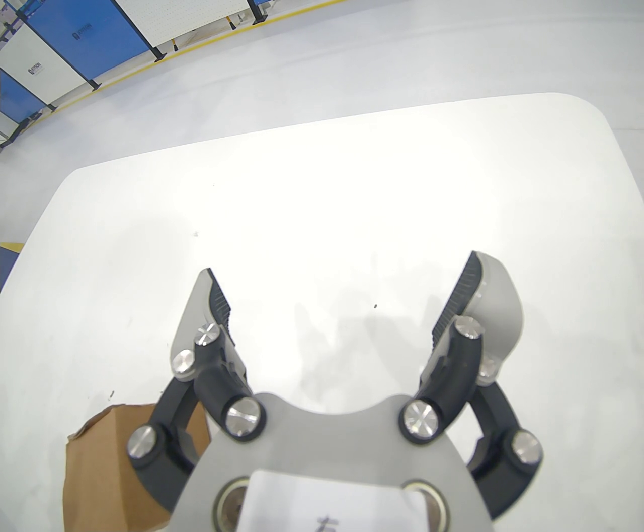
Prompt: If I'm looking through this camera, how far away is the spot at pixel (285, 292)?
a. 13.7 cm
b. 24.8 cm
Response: b

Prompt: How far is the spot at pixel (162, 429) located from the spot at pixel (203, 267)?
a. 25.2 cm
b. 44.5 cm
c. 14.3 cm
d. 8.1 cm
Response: a

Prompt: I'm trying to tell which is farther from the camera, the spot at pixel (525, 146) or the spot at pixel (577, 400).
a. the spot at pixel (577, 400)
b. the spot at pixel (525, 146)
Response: b

